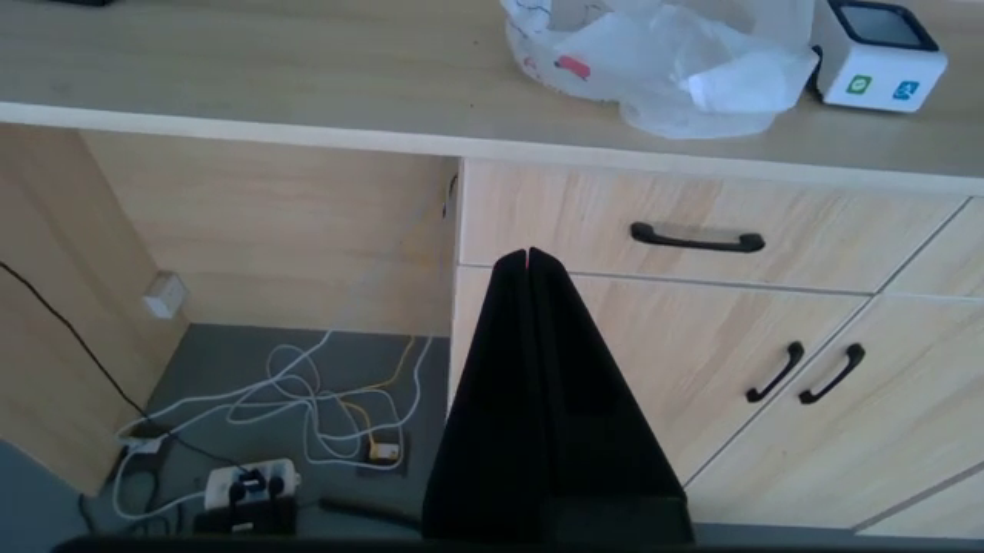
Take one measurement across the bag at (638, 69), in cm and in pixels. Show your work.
Real size: about 22.5 cm
Opposite edges: (521, 69), (814, 69)
Apparent size = 814 - 521 = 293 px
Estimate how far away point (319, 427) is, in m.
1.198
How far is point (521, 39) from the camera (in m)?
0.419
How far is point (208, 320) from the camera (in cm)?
132.5
